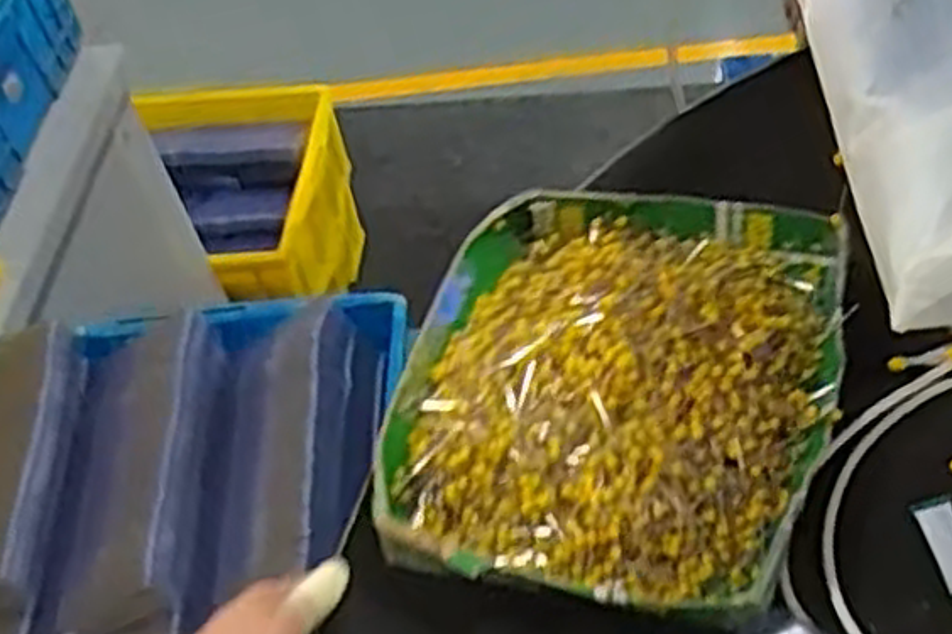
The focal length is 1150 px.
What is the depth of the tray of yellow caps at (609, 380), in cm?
63.9
